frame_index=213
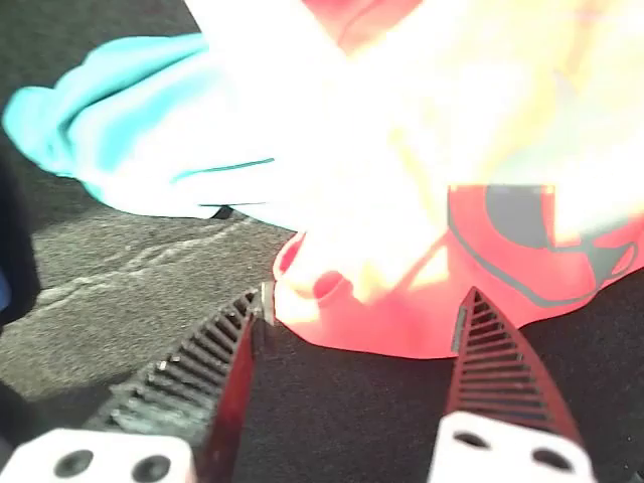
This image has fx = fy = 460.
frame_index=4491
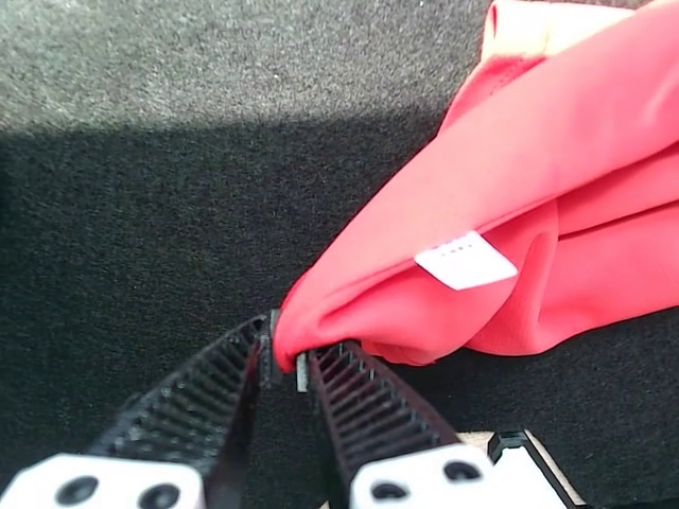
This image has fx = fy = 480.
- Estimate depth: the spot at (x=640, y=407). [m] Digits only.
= 0.222
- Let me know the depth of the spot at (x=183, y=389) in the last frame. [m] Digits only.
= 0.096
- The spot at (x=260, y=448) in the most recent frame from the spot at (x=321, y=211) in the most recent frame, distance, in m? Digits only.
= 0.120
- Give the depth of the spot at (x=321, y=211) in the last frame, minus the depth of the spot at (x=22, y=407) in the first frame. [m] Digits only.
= -0.061
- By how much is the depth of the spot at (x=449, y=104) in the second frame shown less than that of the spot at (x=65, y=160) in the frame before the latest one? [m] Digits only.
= 0.034
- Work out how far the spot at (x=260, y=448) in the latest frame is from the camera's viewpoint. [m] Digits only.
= 0.228
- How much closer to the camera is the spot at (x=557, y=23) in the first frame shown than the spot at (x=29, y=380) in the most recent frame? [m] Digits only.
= 0.039
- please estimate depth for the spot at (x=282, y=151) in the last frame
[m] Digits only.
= 0.180
